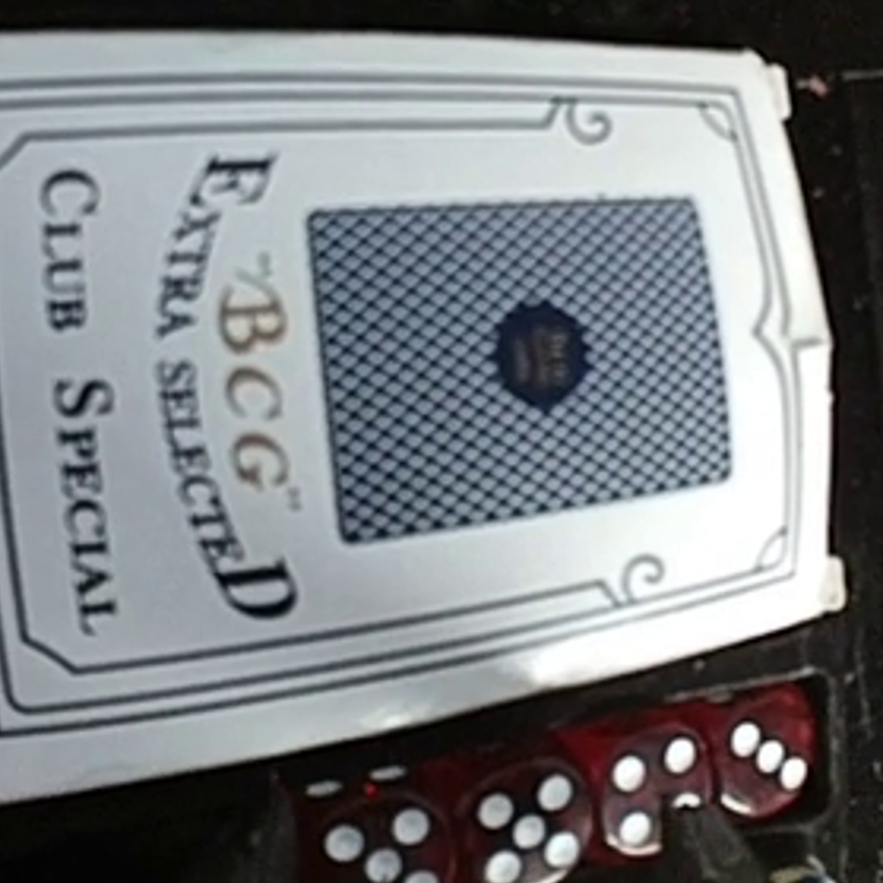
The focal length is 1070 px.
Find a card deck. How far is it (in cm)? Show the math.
Position in the image: (365, 416)
Endpoints: (348, 36), (383, 706)
Apparent span = √((383 − 348)² + (706 − 36)²) = 671 px
Physical span ≈ 5.9 cm
Distance = focal length × physical span ÷ apparent span = 1070 × 5.9 ÷ 671 = 9.4 cm
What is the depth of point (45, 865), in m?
0.083
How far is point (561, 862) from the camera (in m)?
0.102
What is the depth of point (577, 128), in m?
0.101
